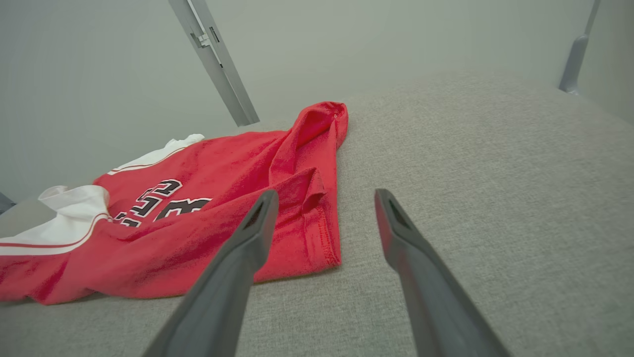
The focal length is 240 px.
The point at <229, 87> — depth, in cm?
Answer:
Around 68.5 cm.
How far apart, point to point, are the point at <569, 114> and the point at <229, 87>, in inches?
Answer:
Around 27.6 in.
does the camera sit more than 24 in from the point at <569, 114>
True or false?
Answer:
False.
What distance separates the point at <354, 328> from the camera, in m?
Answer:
Around 0.151 m.
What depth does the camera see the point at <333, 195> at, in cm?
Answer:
Around 21.6 cm.
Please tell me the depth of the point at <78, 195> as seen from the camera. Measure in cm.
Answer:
Around 28.6 cm.
